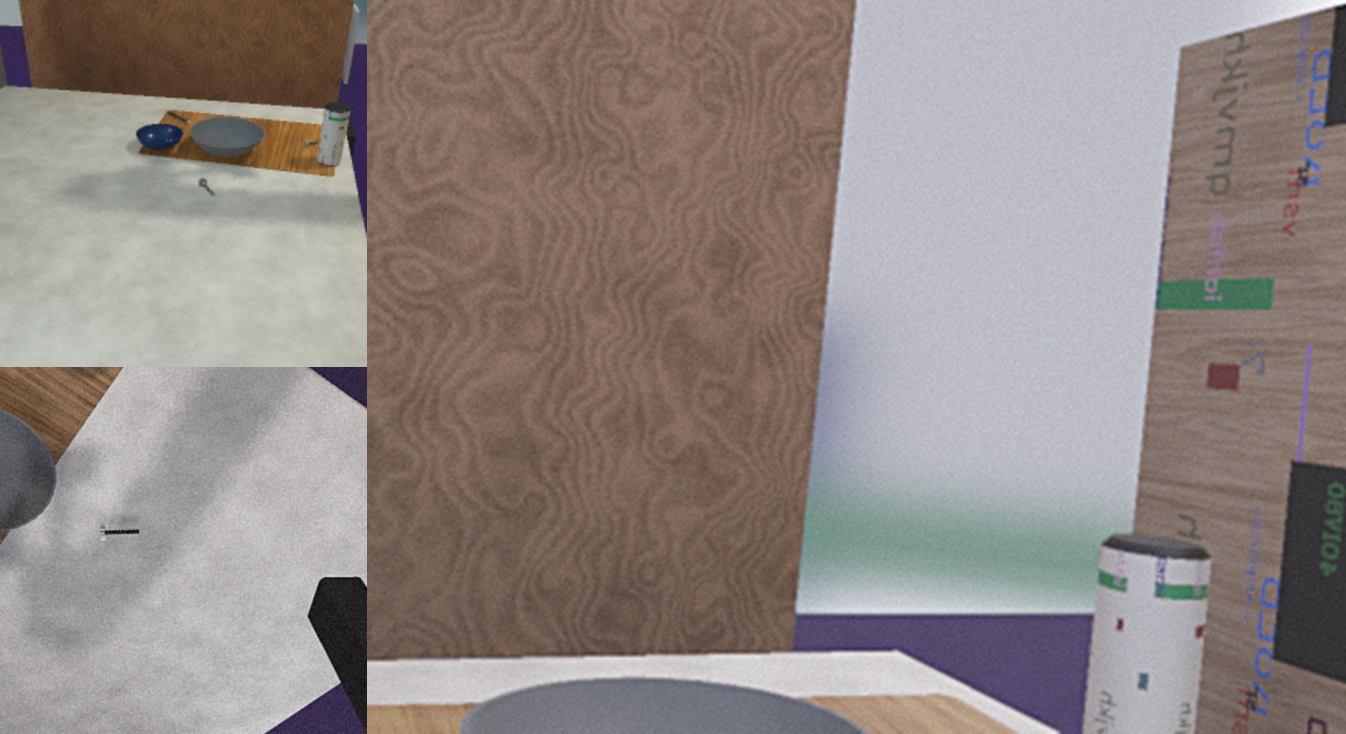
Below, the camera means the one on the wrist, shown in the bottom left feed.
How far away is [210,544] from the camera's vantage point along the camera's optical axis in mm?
666

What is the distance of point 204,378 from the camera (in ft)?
1.644

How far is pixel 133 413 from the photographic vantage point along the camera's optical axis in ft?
1.688

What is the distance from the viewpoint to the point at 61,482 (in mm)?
562

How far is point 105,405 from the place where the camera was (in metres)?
0.503

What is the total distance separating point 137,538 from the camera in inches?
25.19

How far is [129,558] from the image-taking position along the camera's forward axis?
2.176 ft

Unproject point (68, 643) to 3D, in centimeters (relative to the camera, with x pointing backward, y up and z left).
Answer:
(-77.2, -16.1, 20.0)

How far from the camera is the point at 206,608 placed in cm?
75.3

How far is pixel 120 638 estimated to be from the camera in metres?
0.779
